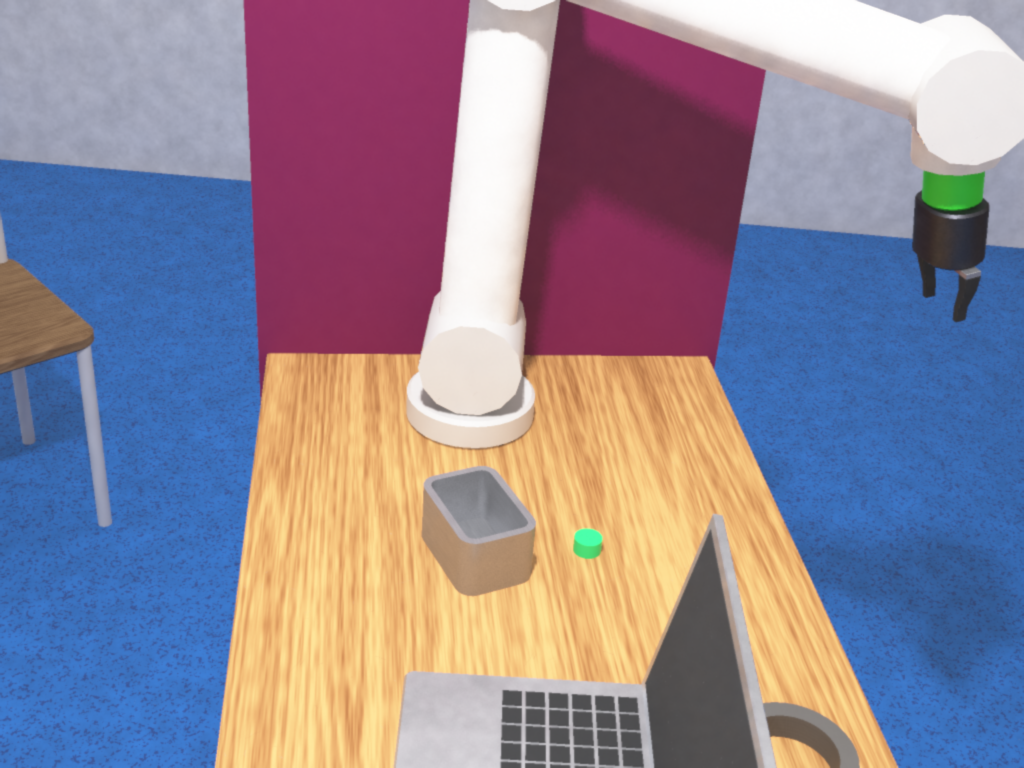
Q: Taking depth into account, what's the distance between the surface at (759,138) and the cap located at (587,543)?
A: about 3.14 meters
Q: Depth to the bin located at (478,518), please.
A: about 1.25 meters
Q: What distance separates the cap located at (587,543) from the camera?
A: about 1.21 meters
Q: How long would a straight line from the bin located at (478,518) to the surface at (870,174) be?
A: about 3.25 meters
Q: What's the depth to the surface at (602,714)?
A: about 1.02 meters
Q: Distance from the surface at (530,347) to the surface at (40,270)?
A: about 2.53 meters
